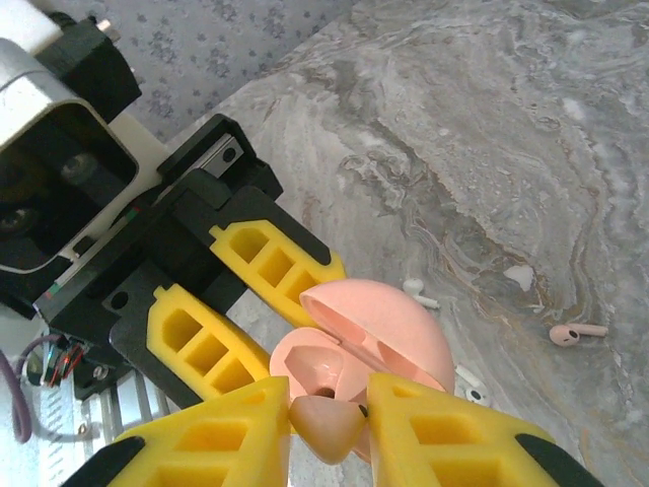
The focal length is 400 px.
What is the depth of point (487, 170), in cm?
35.4
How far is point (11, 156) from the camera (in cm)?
7.9
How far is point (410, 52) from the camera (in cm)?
50.8
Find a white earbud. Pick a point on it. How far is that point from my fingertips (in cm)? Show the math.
Where the fingertips would meet: at (330, 394), depth ~ 9.3 cm
White earbud: at (416, 286), depth ~ 30.7 cm
Forward = object depth - fingertip depth = 30.7 - 9.3 = 21.4 cm
Right of the fingertips ~ 6.9 cm
Down from the fingertips ~ -0.2 cm
Straight-line distance = sqrt(forward**2 + right**2 + down**2) = sqrt(21.4**2 + 6.9**2 + (-0.2)**2) = 22.5 cm
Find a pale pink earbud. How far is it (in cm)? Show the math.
Pixel: (564, 335)
Edge pixels: (550, 335), (605, 335)
Size in pixels = 605 - 550 = 55 px
Physical size ~ 3.4 cm
Distance = focal length * physical size / size in pixels = 400 * 3.4 / 55 = 24.7 cm
